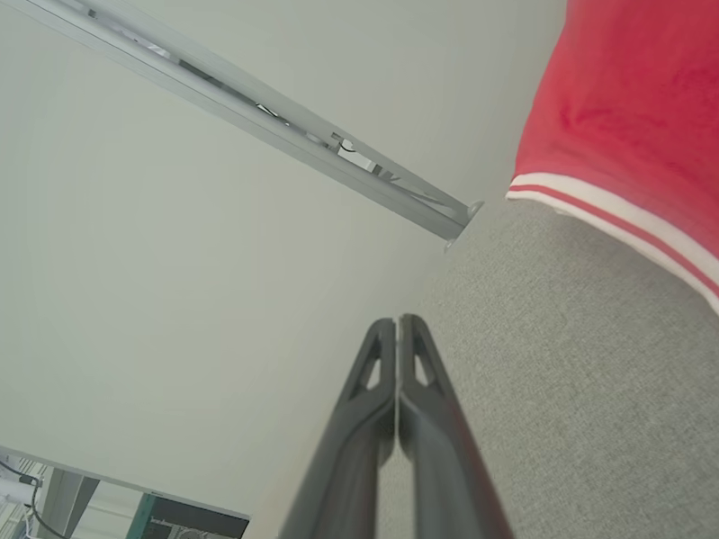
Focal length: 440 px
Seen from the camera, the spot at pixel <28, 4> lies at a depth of 639 mm.
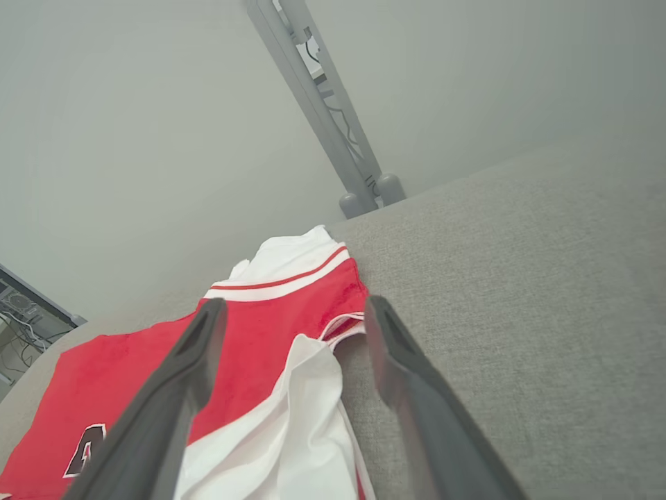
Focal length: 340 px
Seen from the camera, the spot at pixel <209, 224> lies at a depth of 730 mm.
